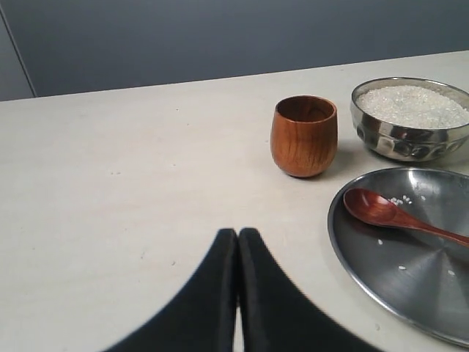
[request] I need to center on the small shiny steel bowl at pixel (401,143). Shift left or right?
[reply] Right.
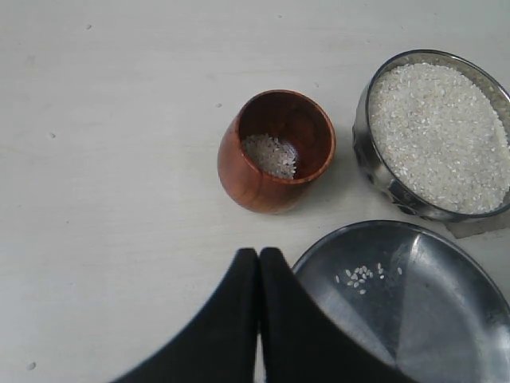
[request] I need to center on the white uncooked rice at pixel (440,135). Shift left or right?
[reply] Right.
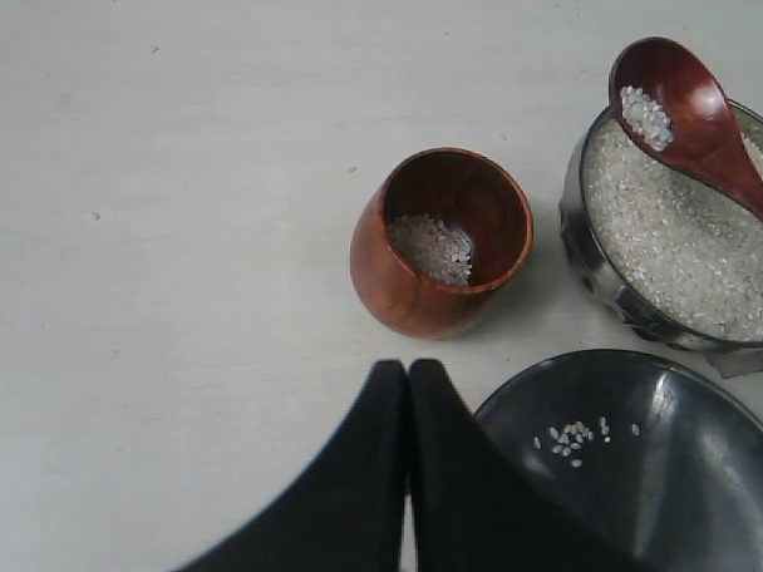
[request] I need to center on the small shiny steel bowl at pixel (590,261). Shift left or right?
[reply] Right.
